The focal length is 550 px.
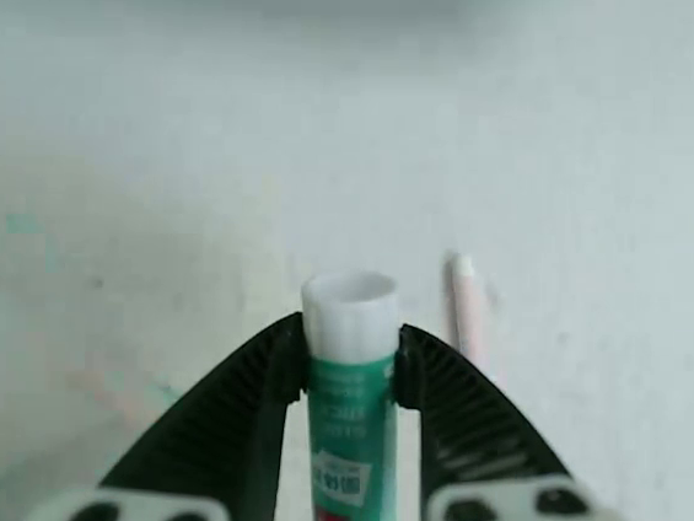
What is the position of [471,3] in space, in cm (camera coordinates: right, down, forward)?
(9.1, -18.8, 40.0)

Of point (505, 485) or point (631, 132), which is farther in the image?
point (631, 132)

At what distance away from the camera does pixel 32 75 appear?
0.372 meters

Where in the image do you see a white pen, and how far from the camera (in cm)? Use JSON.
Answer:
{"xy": [467, 301], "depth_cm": 33.9}

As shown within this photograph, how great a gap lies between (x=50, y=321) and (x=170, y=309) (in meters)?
0.066

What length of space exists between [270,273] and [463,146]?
15.4cm

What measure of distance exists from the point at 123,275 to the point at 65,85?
0.455 feet

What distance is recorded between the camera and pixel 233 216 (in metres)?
0.346

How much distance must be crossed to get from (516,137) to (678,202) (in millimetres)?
117

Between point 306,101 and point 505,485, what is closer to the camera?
point 505,485

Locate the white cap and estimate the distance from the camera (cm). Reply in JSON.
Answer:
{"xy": [349, 310], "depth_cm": 12.3}

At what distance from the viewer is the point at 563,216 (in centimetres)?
35.9

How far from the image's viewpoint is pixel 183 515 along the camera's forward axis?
7.9 centimetres

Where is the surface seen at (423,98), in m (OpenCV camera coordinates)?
(0.052, -0.111, 0.378)

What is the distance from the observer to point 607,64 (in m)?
0.391

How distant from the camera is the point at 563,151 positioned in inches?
14.63

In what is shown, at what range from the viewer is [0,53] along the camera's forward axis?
0.376 meters

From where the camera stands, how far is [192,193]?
1.147 ft
